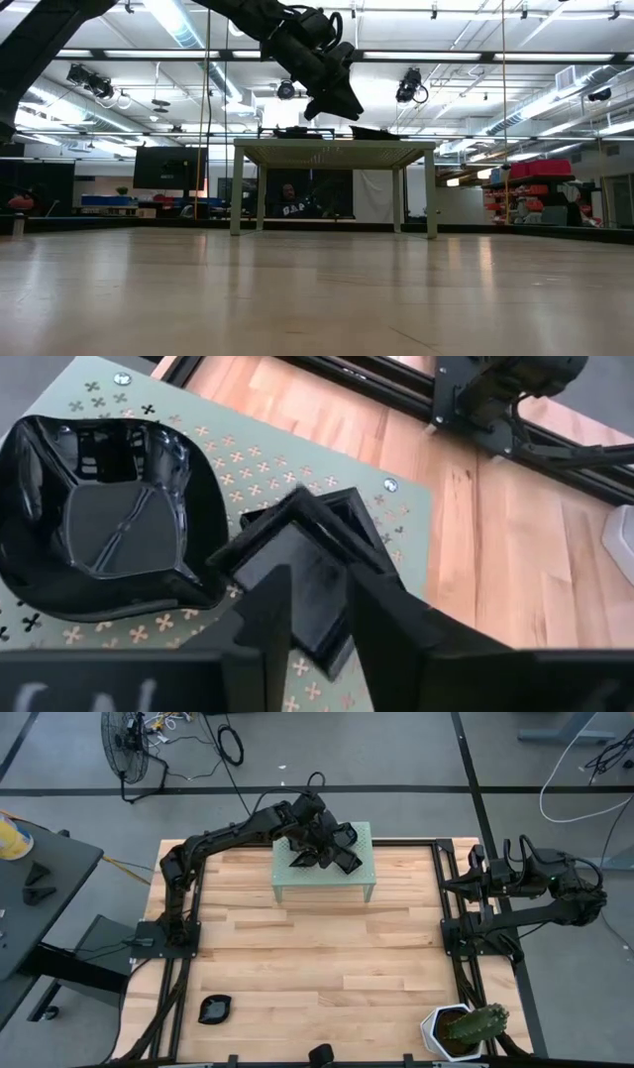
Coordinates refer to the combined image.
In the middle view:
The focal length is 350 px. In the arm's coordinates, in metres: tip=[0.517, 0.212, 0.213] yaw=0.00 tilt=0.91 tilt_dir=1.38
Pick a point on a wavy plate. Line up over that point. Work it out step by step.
Wavy plate: pixel (108, 518)
Spot straight below the gripper: (242, 674)
Offset right in the image ~ -0.081 m
Offset up in the image ~ 0.041 m
Image right, in the arm's axes = (cos(yaw), sin(yaw)) = (cos(0.00), sin(0.00)) = (1.000, 0.000)
Image up, in the arm's axes = (-sin(yaw), cos(yaw)) = (0.000, 1.000)
Move = offset right * image right + offset up * image up = -0.081 * (1.000, 0.000) + 0.041 * (0.000, 1.000) = (-0.081, 0.041) m
Target = tip + move = (0.517, 0.212) + (-0.081, 0.041) = (0.436, 0.253) m
Length of the move = sqrt((-0.081)**2 + 0.041**2) = 0.091 m
Already lined up (within 0.02 m)? 0.091 >= 0.02, so no
